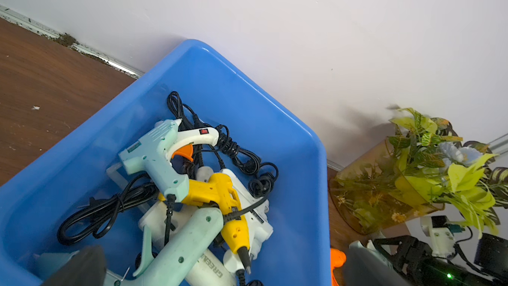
Question: The blue storage box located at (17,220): still ahead of the fingertips after they advance 3 centimetres in the direction they face?
Answer: Yes.

Question: How much lateral travel brings the tool tip in line with the blue storage box? Reply in plain English.
Answer: 14.6 centimetres left to line up with the blue storage box.

